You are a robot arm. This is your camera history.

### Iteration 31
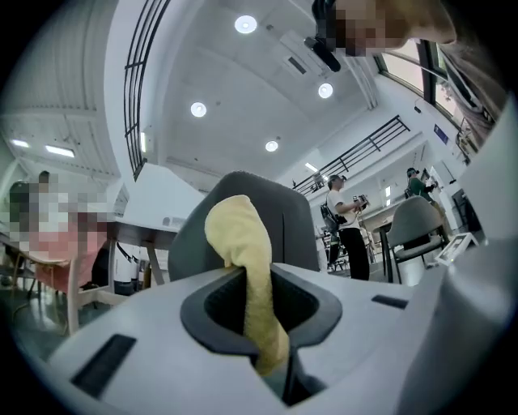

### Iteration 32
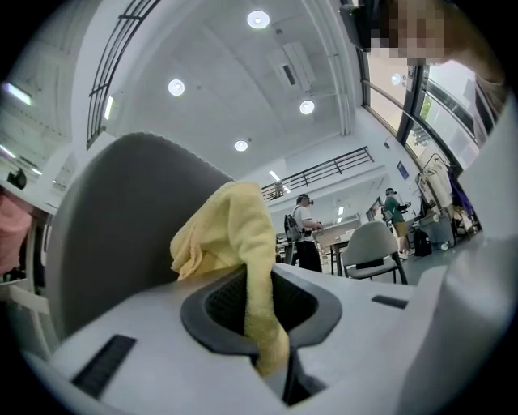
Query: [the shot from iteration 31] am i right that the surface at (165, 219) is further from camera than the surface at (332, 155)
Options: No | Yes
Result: No
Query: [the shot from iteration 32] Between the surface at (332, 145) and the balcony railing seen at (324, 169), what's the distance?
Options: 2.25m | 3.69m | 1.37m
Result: 1.37m
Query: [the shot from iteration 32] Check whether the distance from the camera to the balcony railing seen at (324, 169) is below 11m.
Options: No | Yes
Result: Yes
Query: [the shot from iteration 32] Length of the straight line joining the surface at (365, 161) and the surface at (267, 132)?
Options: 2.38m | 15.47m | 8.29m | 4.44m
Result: 4.44m
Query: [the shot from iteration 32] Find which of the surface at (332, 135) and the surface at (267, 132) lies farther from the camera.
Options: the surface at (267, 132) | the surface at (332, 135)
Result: the surface at (267, 132)
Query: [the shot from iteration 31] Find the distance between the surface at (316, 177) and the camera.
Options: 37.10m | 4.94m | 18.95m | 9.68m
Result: 4.94m
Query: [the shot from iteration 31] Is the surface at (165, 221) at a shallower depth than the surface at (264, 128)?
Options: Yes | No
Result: Yes
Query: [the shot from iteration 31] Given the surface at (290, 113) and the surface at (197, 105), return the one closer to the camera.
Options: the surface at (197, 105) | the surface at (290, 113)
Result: the surface at (197, 105)
